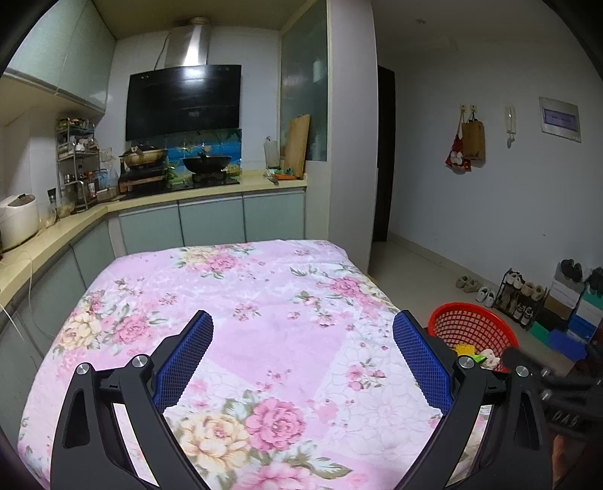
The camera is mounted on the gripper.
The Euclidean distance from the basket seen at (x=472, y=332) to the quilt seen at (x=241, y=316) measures forty-nine centimetres.
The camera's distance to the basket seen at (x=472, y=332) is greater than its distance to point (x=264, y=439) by twenty-two centimetres.
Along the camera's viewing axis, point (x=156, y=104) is one hundred thirteen centimetres out.
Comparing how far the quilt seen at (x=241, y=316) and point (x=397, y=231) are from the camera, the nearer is the quilt seen at (x=241, y=316).
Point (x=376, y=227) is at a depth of two hundred fifty-six centimetres.
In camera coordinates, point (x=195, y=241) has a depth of one hundred twenty-one centimetres.
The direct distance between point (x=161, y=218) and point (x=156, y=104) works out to eighty-seven centimetres.
